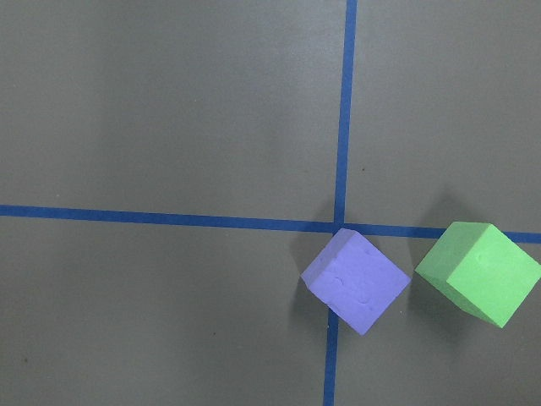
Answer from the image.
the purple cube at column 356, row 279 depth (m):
0.309
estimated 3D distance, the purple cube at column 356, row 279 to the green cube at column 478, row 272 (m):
0.099
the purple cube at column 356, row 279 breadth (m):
0.073
